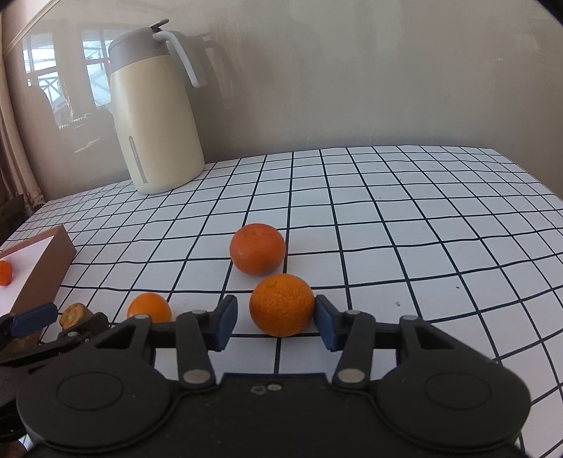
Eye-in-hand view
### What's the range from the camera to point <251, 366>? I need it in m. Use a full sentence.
Point <251, 366> appears at a camera distance of 0.14 m.

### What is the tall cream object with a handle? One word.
Jug

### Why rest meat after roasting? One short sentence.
Resting helps the meat keep its juices when it is cut.

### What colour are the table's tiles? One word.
White

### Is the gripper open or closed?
The gripper is open.

